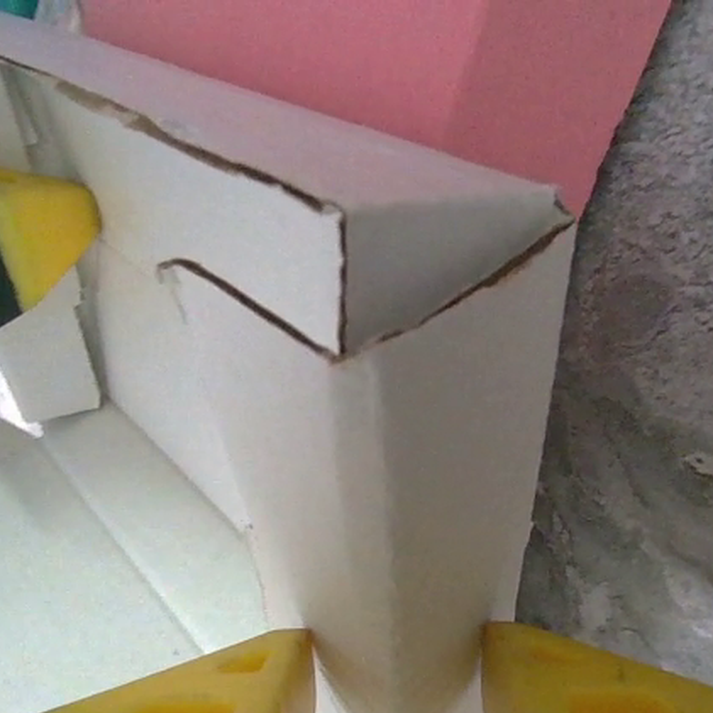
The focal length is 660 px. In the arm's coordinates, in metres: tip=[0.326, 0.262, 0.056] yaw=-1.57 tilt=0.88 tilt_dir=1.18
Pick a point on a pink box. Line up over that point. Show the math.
Pink box: at (515, 85)
Spot straight below the gripper: (399, 657)
Gap right in the picture ≈ 0.008 m
Gap up in the picture ≈ 0.077 m
Picture right, in the arm's axes = (cos(yaw), sin(yaw)) = (cos(-1.57), sin(-1.57)) = (0.001, -1.000)
Picture up, in the arm's axes = (-sin(yaw), cos(yaw)) = (1.000, 0.001)
Move = gap right × picture right + gap up × picture up = 0.008 × (0.001, -1.000) + 0.077 × (1.000, 0.001) = (0.077, -0.008) m
Goal = tip + move = (0.326, 0.262) + (0.077, -0.008) = (0.403, 0.254) m
Distance to move = √(0.077² + (-0.008)²) = 0.077 m
Already lined up (within 0.02 m)? 0.077 ≥ 0.02, so no
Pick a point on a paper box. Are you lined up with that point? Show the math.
Paper box: at (324, 297)
Spot straight below the gripper: (399, 657)
Gap right in the picture ≈ 0.019 m, ignoring height (the point only appears left of the landing spot because of the viewpoint)
Gap up in the picture ≈ 0.049 m
Picture right, in the arm's axes = (cos(yaw), sin(yaw)) = (cos(-1.57), sin(-1.57)) = (0.001, -1.000)
Picture up, in the arm's axes = (-sin(yaw), cos(yaw)) = (1.000, 0.001)
Move = gap right × picture right + gap up × picture up = 0.019 × (0.001, -1.000) + 0.049 × (1.000, 0.001) = (0.049, -0.019) m
Goal = tip + move = (0.326, 0.262) + (0.049, -0.019) = (0.375, 0.243) m
Distance to move = √(0.049² + (-0.019)²) = 0.053 m
Lined up (within 0.02 m)? 0.053 ≥ 0.02, so no
